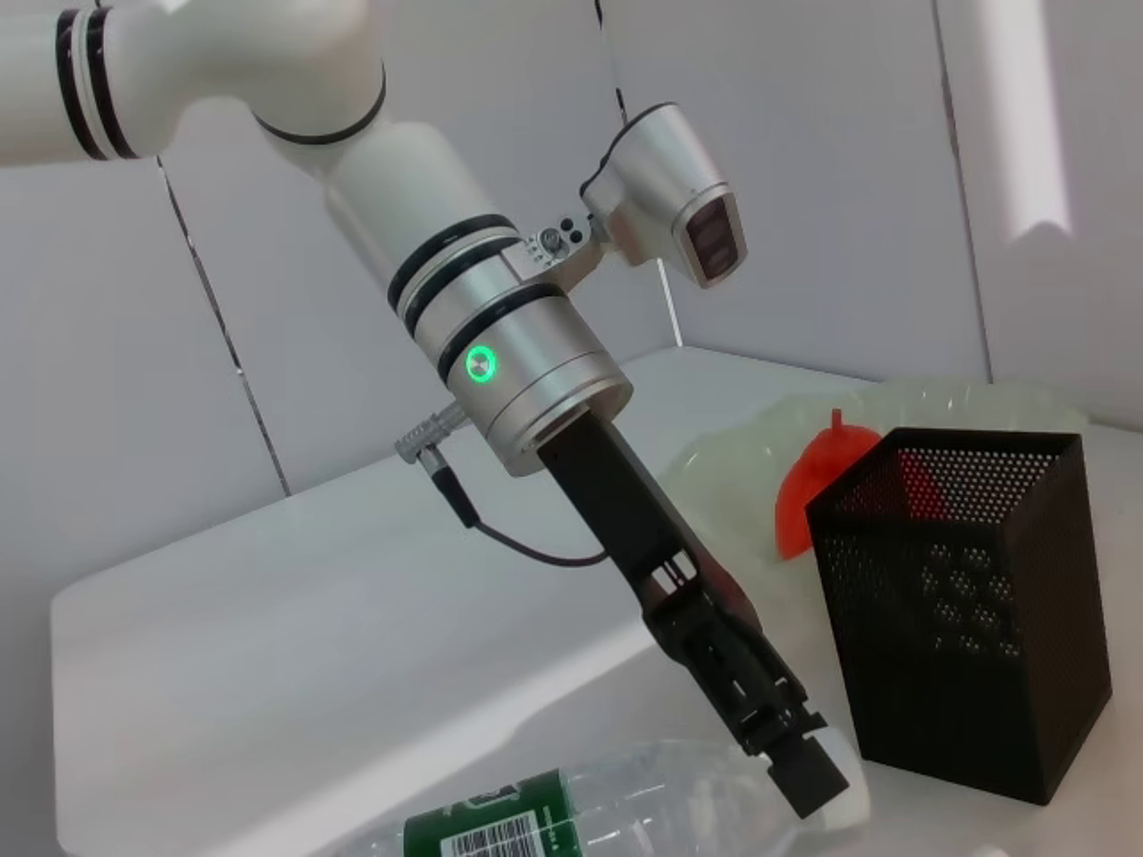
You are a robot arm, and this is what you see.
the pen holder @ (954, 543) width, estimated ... 9.6 cm
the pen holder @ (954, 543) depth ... 35.2 cm
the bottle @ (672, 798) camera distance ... 35.6 cm
